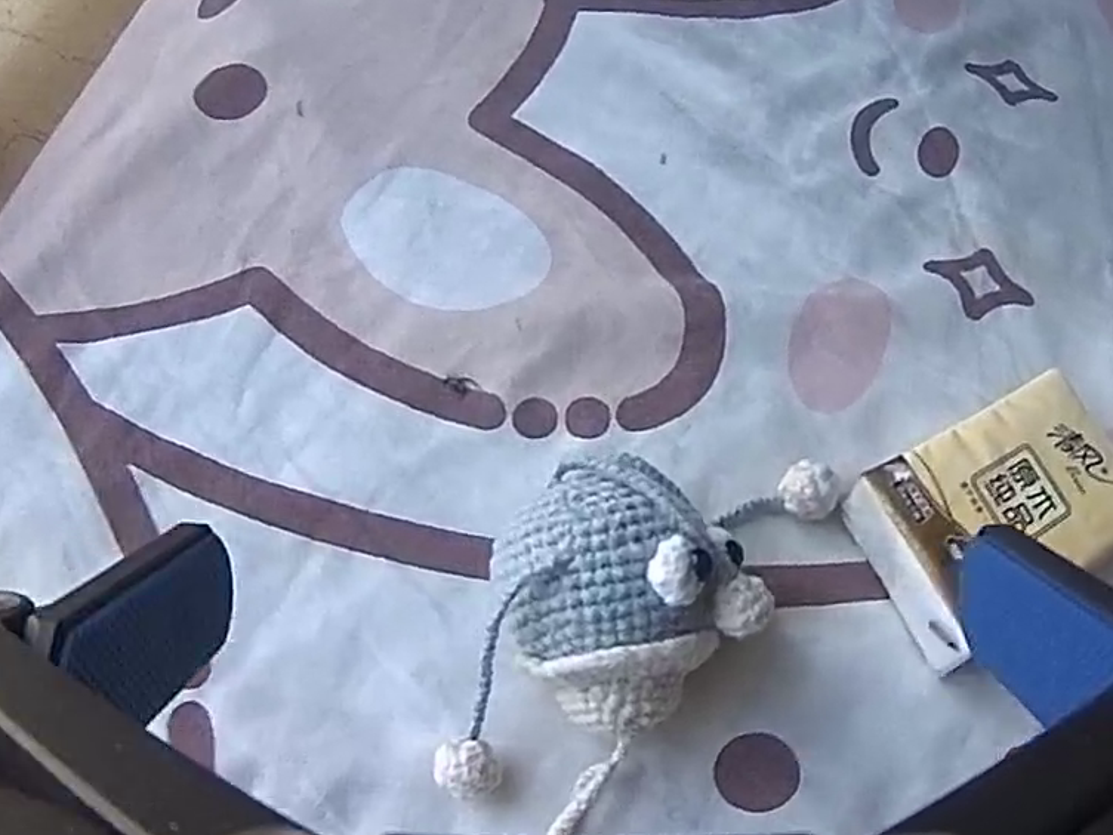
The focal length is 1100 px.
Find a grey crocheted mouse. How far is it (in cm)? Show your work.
Pixel: (617, 584)
Edges: (511, 525), (688, 673)
Apparent span = √((688 − 511)² + (673 − 525)²) = 231 px
Actual span ≈ 5.1 cm
Distance = focal length × actual span / apparent span = 1100 × 5.1 / 231 = 24.3 cm
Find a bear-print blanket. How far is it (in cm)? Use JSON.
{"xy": [577, 96], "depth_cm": 36.4}
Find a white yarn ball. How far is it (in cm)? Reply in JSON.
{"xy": [462, 764], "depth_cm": 23.4}
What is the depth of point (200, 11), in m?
0.376
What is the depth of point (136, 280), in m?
0.311
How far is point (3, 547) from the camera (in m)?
0.260
